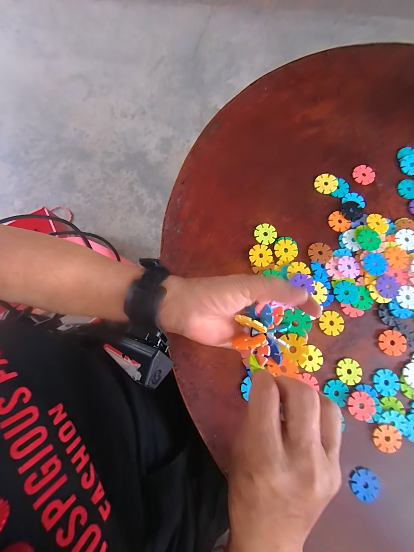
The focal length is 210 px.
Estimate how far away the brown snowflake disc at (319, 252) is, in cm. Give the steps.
Endpoints: (307, 253), (332, 253)
Real size: about 3.5 cm
Size in pixels = 332 - 307 = 25 px
Distance = focal length * real size / size in pixels = 210 * 3.5 / 25 = 29.4 cm
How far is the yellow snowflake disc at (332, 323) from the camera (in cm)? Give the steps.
Endpoints: (330, 310), (330, 336)
Real size: about 3.4 cm
Size in pixels = 336 - 310 = 26 px
Distance = focal length * real size / size in pixels = 210 * 3.4 / 26 = 27.5 cm
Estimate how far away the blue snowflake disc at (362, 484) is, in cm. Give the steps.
Endpoints: (364, 467), (364, 501)
Real size: about 3.9 cm
Size in pixels = 501 - 467 = 34 px
Distance = focal length * real size / size in pixels = 210 * 3.9 / 34 = 24.1 cm
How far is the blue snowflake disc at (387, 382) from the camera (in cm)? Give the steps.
Endpoints: (385, 368), (385, 396)
Real size: about 3.5 cm
Size in pixels = 396 - 368 = 28 px
Distance = focal length * real size / size in pixels = 210 * 3.5 / 28 = 26.2 cm
